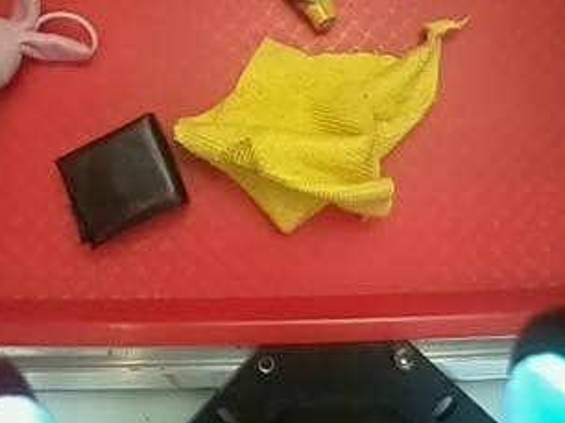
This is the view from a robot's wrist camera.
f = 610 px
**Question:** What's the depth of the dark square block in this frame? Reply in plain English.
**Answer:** That's 25.5 centimeters.

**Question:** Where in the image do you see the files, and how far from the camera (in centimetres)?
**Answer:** I can't tell, because I don't see any files.

